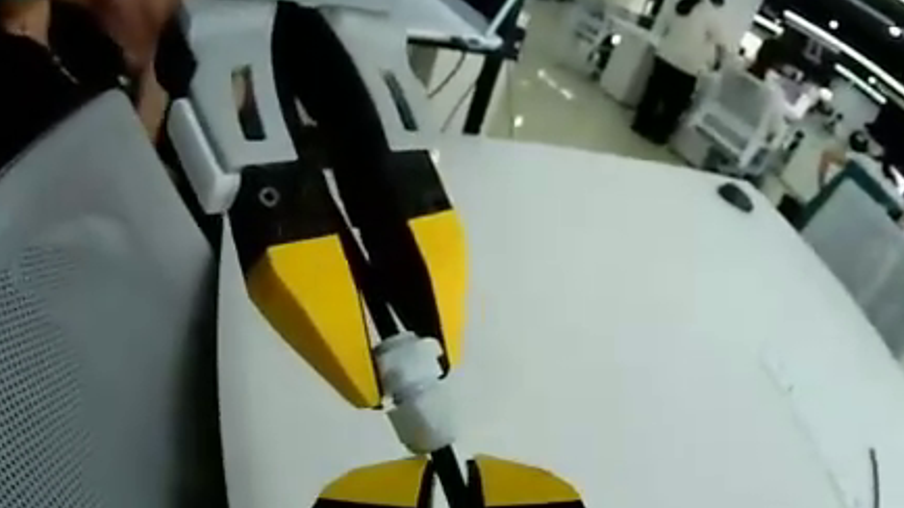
What distance is the gland at 415,375 from the camera at?
Answer: 11 cm.
